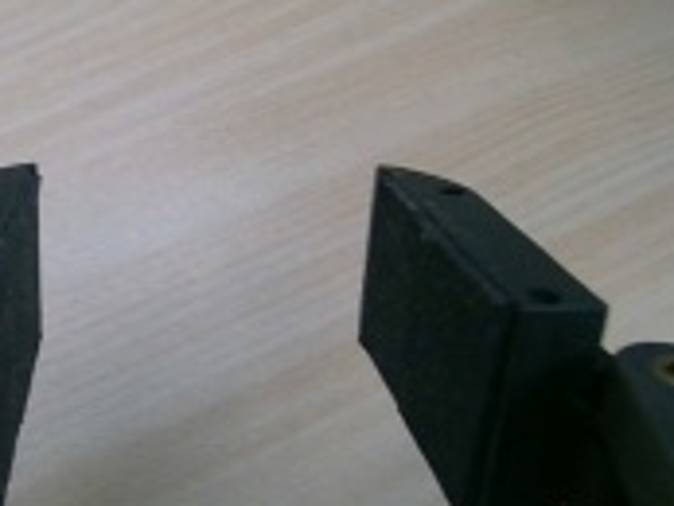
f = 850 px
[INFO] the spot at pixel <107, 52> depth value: 7 in
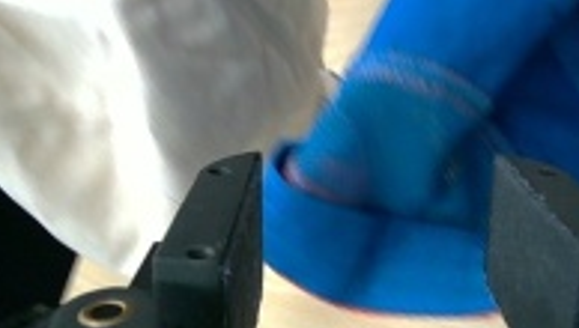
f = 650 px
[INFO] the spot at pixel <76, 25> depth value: 9 in
